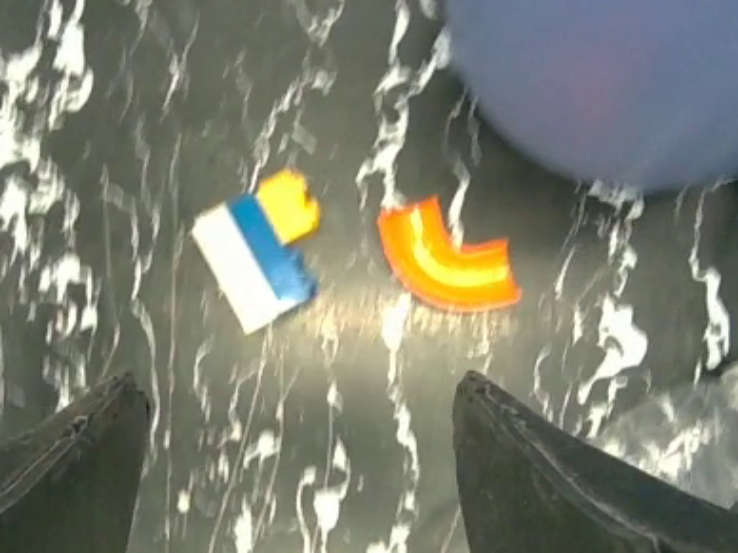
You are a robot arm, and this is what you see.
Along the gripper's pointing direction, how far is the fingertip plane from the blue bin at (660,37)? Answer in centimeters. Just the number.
11.8

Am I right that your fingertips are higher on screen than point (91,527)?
yes

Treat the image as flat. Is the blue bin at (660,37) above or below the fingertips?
above

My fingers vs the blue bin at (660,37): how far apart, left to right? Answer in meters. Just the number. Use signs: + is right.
0.107

